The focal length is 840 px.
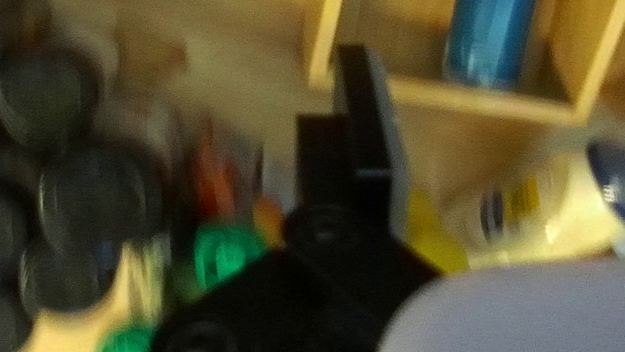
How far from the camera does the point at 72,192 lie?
1.164 ft

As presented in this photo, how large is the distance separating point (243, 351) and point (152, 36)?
15.08 inches

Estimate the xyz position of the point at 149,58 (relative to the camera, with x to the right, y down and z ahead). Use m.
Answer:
(-0.092, -0.066, 0.463)

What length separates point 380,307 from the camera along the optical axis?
0.096 metres

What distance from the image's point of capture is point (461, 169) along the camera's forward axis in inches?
19.92

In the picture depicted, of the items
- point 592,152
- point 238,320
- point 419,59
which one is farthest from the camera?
point 419,59

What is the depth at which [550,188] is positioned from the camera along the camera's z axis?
44.7 cm

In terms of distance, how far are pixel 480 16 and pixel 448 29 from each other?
0.135ft

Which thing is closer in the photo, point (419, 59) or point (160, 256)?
point (160, 256)

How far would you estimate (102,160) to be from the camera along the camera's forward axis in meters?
0.352

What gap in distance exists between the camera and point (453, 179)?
0.508 metres

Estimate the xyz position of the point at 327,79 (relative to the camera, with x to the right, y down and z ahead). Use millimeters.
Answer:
(7, -48, 411)

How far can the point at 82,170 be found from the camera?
1.156ft

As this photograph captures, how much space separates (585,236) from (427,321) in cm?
38.3

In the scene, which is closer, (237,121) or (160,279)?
(160,279)

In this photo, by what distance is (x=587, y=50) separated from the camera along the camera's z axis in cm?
42.5

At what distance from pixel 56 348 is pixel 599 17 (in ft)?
1.192

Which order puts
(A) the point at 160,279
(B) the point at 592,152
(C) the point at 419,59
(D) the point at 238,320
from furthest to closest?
(C) the point at 419,59 > (B) the point at 592,152 > (A) the point at 160,279 > (D) the point at 238,320

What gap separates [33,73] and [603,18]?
0.274 m

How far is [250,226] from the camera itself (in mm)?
363

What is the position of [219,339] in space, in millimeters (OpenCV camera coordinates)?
(-11, 18, 98)

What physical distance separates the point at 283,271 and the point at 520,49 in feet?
1.171
